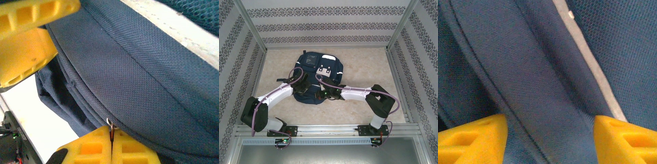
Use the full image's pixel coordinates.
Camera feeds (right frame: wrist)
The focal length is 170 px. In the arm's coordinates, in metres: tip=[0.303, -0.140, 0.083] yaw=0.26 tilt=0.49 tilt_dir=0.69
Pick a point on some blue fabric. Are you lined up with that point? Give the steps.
Blue fabric: at (543, 86)
Spot straight below the gripper: (549, 121)
Gap right in the image ≈ -0.002 m
Gap up in the image ≈ 0.020 m
Image right, in the arm's axes = (cos(yaw), sin(yaw)) = (cos(0.26), sin(0.26)) = (0.966, 0.257)
Image up, in the arm's axes = (-sin(yaw), cos(yaw)) = (-0.257, 0.966)
Move = gap right * image right + gap up * image up = -0.002 * (0.966, 0.257) + 0.020 * (-0.257, 0.966) = (-0.007, 0.019) m
Goal = tip + move = (0.303, -0.140) + (-0.007, 0.019) = (0.296, -0.121) m
Distance to move = sqrt((-0.007)^2 + 0.019^2) = 0.02025 m
Lined up (within 0.02 m)? 0.02025 >= 0.02, so no
